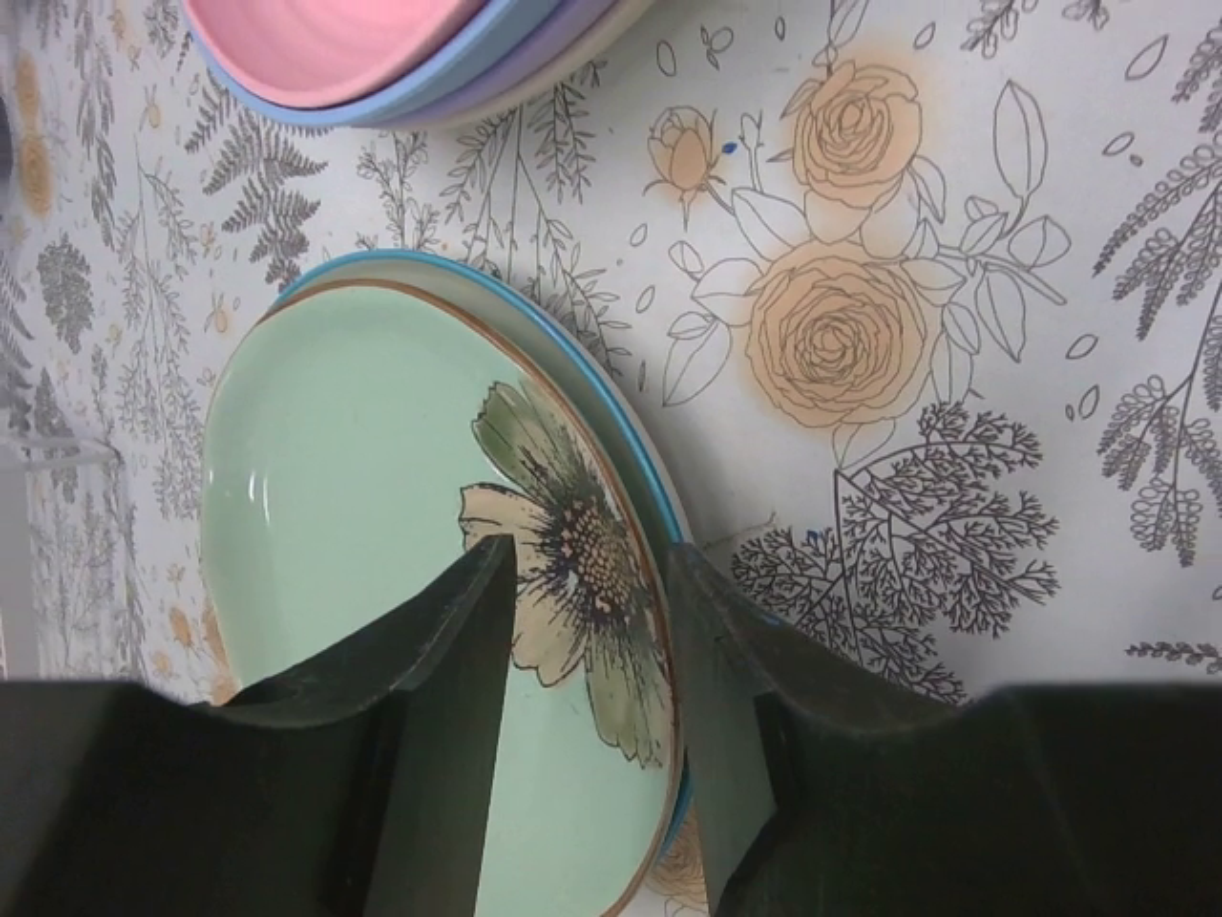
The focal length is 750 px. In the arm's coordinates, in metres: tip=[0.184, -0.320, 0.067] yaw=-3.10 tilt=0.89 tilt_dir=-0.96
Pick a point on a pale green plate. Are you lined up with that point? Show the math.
Pale green plate: pixel (379, 434)
Where the gripper would land if lowered straight down: (629, 539)
Error right in the image ≈ -0.104 m
Error up in the image ≈ 0.013 m
Image right, in the arm's axes = (cos(yaw), sin(yaw)) = (cos(-3.10), sin(-3.10)) = (-0.999, -0.042)
Image up, in the arm's axes = (-sin(yaw), cos(yaw)) = (0.042, -0.999)
Move = error right × image right + error up × image up = -0.104 × (-0.999, -0.042) + 0.013 × (0.042, -0.999) = (0.104, -0.009) m
Target = tip + move = (0.184, -0.320) + (0.104, -0.009) = (0.288, -0.329) m
Distance to move = √(0.104² + (-0.009)²) = 0.104 m
Lined up (within 0.02 m)? 0.104 ≥ 0.02, so no
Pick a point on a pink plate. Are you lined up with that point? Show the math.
Pink plate: pixel (298, 52)
Where the gripper would land if lowered straight down: (629, 539)
Error right in the image ≈ -0.086 m
Error up in the image ≈ 0.112 m
Image right, in the arm's axes = (cos(yaw), sin(yaw)) = (cos(-3.10), sin(-3.10)) = (-0.999, -0.042)
Image up, in the arm's axes = (-sin(yaw), cos(yaw)) = (0.042, -0.999)
Move = error right × image right + error up × image up = -0.086 × (-0.999, -0.042) + 0.112 × (0.042, -0.999) = (0.091, -0.108) m
Target = tip + move = (0.184, -0.320) + (0.091, -0.108) = (0.275, -0.428) m
Distance to move = √(0.091² + (-0.108)²) = 0.141 m
Lined up (within 0.02 m)? 0.141 ≥ 0.02, so no
